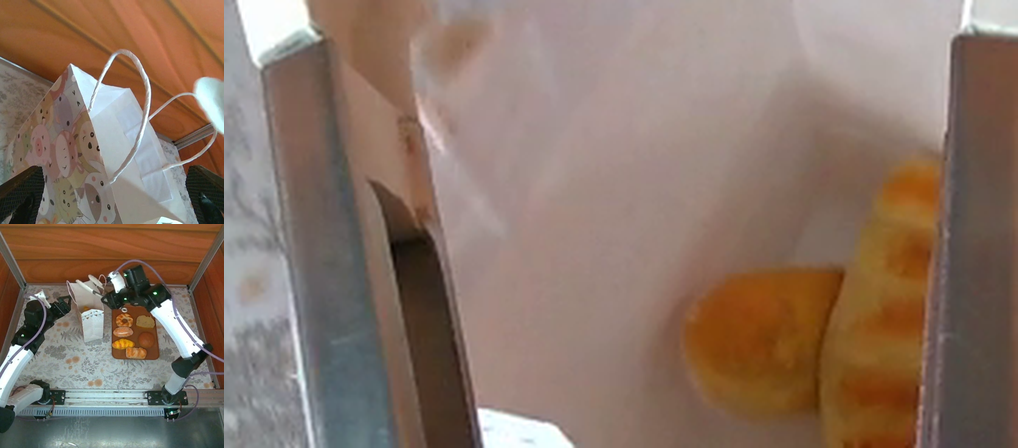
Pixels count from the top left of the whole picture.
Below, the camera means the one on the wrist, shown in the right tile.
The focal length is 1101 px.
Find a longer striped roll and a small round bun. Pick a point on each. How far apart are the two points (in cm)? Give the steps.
Longer striped roll: pixel (884, 337), depth ≈ 38.7 cm
Small round bun: pixel (758, 337), depth ≈ 40.9 cm
Gap across the image ≈ 4.3 cm
Depth gap = 40.9 - 38.7 = 2.2 cm
Total distance = √(gap across the image² + depth gap²) = √(4.3² + 2.2²) = 4.8 cm
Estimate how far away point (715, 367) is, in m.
0.412
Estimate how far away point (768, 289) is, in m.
0.416
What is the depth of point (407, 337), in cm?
8.9
